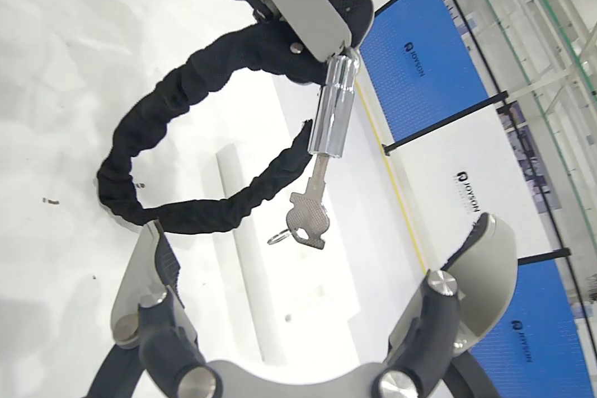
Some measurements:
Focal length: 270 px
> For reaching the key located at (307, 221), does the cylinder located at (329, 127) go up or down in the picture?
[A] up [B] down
[B]
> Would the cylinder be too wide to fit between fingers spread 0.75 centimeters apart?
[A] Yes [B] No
[A]
